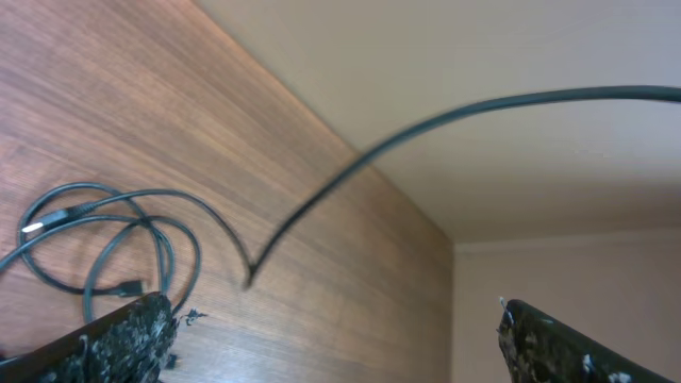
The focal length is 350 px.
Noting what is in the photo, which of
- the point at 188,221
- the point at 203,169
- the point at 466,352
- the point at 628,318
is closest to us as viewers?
the point at 188,221

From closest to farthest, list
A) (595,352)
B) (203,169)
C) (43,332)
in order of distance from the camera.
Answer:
(595,352)
(43,332)
(203,169)

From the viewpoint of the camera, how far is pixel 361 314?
25.00 inches

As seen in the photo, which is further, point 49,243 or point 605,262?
point 605,262

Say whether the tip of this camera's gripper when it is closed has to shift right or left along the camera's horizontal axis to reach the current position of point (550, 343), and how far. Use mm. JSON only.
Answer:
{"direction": "right", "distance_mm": 47}

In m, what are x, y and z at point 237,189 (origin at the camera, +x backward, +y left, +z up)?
(-0.477, 0.143, 0.004)

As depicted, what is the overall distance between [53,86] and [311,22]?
0.31 m

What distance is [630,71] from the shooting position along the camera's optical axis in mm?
461

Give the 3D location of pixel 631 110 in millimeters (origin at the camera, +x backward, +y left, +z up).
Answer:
(-516, -440, 125)

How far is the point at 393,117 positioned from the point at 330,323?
371 millimetres

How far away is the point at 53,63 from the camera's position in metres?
0.34

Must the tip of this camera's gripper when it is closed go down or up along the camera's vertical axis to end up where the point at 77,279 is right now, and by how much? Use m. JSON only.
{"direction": "down", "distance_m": 0.047}

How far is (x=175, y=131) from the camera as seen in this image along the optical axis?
420 millimetres

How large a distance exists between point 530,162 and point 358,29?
421 mm

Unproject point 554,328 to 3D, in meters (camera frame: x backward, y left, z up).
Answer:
(-0.075, -0.047, -0.030)

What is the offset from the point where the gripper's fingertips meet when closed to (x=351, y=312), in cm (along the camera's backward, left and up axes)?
(-52.0, -2.0, -18.0)

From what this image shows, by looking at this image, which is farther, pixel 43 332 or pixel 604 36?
pixel 604 36

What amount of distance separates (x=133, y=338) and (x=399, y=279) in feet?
2.37

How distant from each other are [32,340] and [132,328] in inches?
12.38

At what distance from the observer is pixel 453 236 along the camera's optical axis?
98.4cm

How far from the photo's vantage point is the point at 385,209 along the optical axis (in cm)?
76.8

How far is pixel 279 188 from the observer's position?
535mm

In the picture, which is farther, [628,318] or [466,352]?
[466,352]

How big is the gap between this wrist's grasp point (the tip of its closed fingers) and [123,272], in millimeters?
341

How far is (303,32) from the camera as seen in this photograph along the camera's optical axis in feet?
1.61

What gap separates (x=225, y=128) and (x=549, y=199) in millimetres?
681

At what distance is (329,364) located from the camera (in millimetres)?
550
